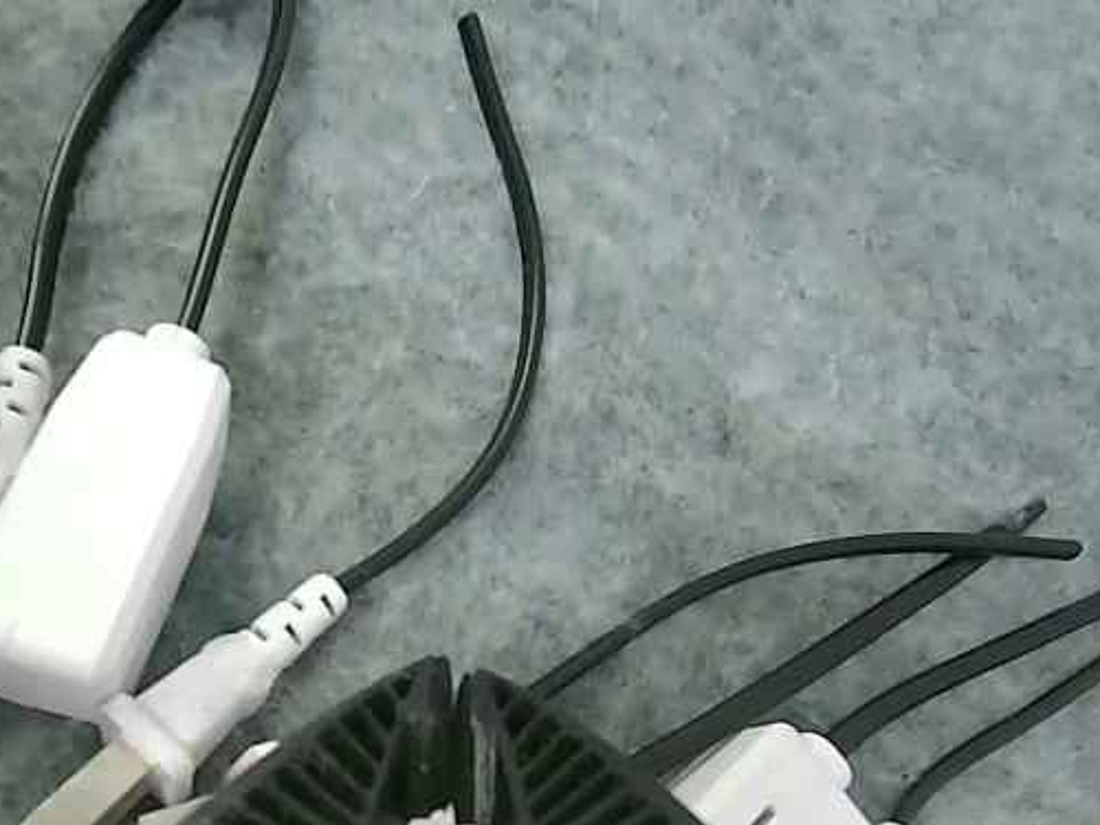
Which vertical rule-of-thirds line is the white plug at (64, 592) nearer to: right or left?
left
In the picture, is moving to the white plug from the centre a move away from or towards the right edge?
away from
